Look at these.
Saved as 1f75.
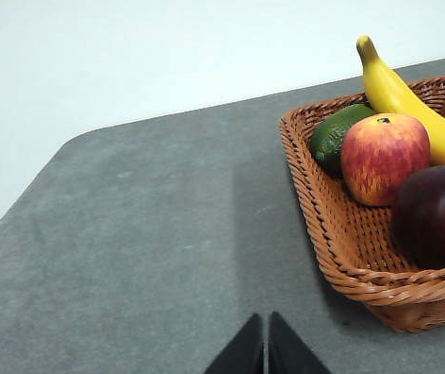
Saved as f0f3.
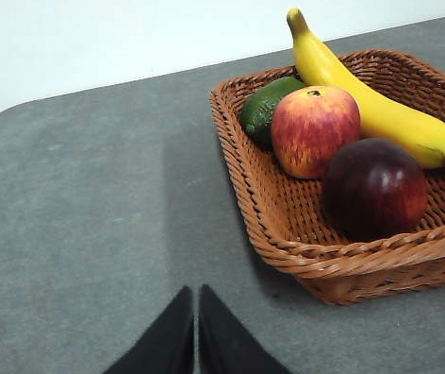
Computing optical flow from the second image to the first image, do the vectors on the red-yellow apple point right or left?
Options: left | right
right
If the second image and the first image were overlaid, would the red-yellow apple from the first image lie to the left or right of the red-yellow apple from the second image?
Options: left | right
right
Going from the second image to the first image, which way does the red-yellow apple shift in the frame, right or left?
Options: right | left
right
